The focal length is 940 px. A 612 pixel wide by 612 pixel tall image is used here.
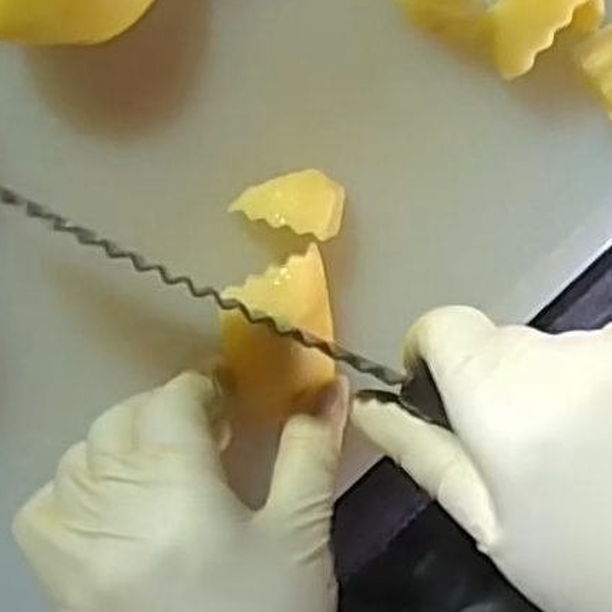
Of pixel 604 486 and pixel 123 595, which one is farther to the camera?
pixel 123 595

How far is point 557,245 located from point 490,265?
0.080ft

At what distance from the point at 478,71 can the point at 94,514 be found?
0.624 ft

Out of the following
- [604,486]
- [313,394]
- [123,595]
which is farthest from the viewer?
[313,394]

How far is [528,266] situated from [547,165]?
3.6cm

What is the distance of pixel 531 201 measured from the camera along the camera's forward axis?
0.327 meters

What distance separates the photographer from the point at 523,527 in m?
0.229

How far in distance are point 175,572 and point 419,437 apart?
0.074 metres

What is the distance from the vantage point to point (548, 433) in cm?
22.5

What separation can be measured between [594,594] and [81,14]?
0.212 m

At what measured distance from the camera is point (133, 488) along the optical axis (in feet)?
0.883

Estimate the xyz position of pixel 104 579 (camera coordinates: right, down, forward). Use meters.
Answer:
(-0.055, 0.075, 0.265)

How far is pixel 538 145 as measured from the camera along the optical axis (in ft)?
1.063

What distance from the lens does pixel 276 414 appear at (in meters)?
0.309

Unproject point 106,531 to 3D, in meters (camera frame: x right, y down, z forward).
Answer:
(-0.056, 0.063, 0.268)

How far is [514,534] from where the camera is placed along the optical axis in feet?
0.762

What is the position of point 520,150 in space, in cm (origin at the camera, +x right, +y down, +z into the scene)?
(7.5, -5.5, 32.4)

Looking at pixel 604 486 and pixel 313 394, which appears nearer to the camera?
pixel 604 486

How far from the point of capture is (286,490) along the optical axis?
11.30 inches

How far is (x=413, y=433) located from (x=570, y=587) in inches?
2.22

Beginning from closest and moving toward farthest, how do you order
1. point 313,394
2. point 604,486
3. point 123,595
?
point 604,486
point 123,595
point 313,394

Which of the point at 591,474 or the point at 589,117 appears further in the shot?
the point at 589,117

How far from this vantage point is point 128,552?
0.262 m
